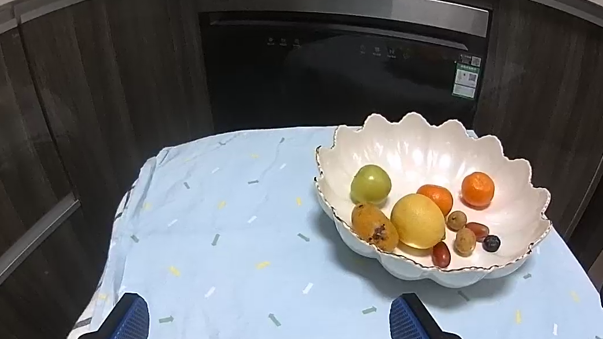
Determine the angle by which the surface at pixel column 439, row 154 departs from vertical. 45 degrees
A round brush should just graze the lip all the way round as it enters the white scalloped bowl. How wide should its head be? 26.9 cm
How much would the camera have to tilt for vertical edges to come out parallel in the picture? 35 degrees
